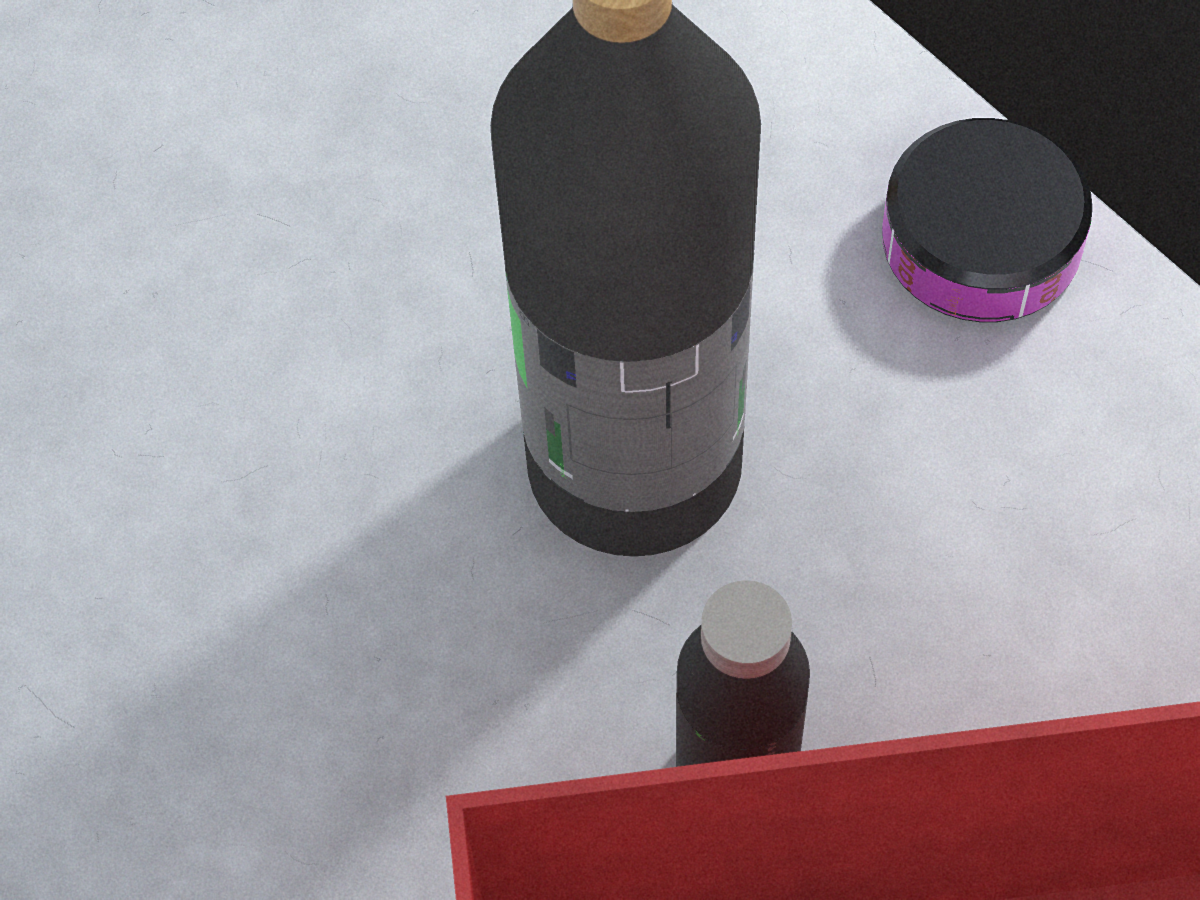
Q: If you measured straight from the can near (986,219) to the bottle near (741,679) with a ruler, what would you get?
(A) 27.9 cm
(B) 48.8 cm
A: A
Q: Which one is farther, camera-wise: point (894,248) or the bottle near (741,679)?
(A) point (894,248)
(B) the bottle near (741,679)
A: A
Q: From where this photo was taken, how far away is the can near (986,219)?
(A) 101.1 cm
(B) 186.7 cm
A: A
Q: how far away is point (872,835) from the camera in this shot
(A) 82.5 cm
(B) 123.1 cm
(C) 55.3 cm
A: A
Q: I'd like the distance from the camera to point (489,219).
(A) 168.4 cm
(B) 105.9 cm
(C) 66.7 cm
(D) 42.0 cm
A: B
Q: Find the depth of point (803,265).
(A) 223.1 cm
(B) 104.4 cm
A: B
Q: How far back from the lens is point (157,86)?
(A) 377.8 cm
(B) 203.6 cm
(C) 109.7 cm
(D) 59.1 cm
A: C
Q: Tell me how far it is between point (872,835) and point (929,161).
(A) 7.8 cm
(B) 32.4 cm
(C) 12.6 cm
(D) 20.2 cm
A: B
